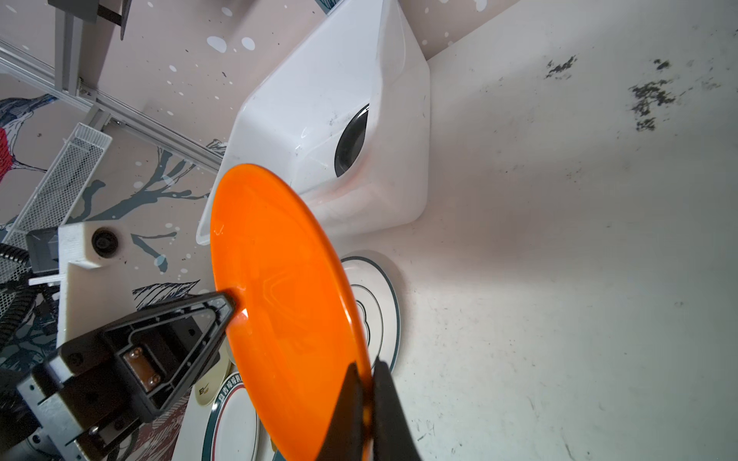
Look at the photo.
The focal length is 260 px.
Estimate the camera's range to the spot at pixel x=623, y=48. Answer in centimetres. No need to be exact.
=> Roughly 25 centimetres from the viewpoint.
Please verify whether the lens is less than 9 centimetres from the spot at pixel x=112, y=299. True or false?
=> false
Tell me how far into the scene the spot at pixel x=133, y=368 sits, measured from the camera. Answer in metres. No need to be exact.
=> The camera is 0.17 metres from the spot at pixel x=133, y=368.
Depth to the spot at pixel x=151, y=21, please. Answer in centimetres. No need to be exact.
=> 46 centimetres from the camera.
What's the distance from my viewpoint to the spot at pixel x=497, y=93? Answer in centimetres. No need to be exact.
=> Approximately 33 centimetres.
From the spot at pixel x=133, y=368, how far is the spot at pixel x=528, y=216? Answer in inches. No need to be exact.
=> It comes to 13 inches.
